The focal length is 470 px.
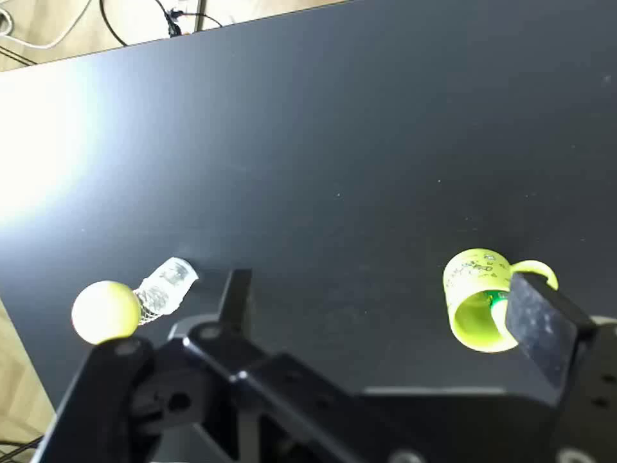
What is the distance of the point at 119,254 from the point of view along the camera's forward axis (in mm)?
688

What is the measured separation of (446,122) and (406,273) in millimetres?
200

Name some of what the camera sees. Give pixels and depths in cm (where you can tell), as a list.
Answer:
- mug (475, 274): 53.9 cm
- glue stick (499, 312)

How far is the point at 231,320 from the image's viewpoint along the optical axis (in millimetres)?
123

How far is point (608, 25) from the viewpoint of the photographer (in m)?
0.478

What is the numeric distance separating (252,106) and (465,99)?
244 mm

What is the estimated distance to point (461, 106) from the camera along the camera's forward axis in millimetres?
530

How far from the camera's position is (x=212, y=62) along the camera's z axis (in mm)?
554

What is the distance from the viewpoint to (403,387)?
704mm

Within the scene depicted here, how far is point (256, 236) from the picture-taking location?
63.7cm

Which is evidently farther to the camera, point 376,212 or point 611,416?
point 376,212

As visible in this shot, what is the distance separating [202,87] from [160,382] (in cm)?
51.4

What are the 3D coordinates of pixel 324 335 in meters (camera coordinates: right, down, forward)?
(0.023, 0.151, 0.685)

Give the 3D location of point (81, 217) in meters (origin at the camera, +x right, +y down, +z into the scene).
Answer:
(-0.328, -0.020, 0.673)

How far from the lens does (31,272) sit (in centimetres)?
73.0

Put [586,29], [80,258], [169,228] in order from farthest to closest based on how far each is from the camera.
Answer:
[80,258] → [169,228] → [586,29]

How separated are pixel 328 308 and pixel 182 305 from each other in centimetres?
22.2
